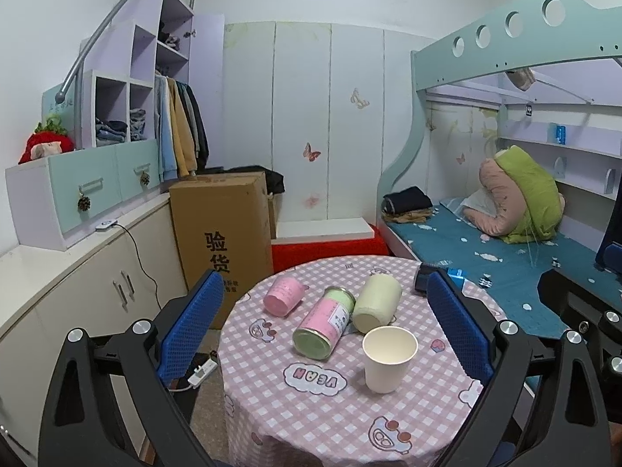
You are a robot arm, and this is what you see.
If the white paper cup at (391, 347) started tipping sideways toward the small pink cup at (284, 294), which side of the white paper cup at (391, 347), right or left as the camera sees it, would need a brace?
(A) right
(B) left
B
If you edit the photo so the small pink cup at (284, 294) and the white paper cup at (391, 347) trade places, would the white paper cup at (391, 347) then be on the right or left of the small pink cup at (284, 294)?
(A) left
(B) right
A
If the white paper cup at (391, 347) and the small pink cup at (284, 294) were towed in a line straight toward the camera, would the white paper cup at (391, 347) be in front?
(A) yes
(B) no
A
